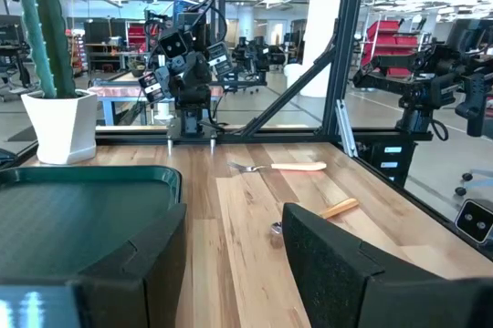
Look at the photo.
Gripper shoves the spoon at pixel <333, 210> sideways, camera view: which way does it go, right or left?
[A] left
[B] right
[B] right
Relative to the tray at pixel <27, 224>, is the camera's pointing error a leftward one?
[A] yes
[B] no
[B] no
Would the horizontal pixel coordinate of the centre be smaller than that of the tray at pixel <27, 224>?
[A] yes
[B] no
[B] no
